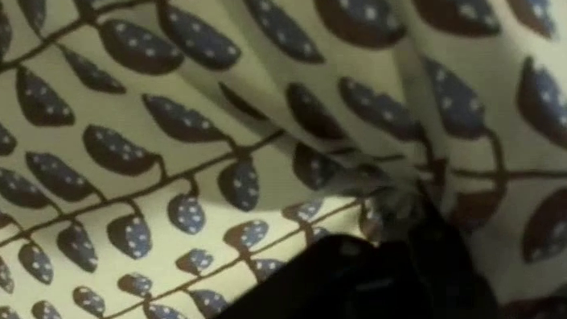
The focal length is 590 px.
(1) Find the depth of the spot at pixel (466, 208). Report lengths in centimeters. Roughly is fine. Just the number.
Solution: 12
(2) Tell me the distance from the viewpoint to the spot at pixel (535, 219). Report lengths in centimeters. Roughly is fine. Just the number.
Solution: 11
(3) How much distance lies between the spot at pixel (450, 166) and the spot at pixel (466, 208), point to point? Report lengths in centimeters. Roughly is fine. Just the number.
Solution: 1
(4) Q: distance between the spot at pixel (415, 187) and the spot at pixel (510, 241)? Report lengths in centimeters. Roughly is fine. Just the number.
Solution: 3
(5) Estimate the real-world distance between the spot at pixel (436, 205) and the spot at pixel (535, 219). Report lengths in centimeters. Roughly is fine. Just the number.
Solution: 2
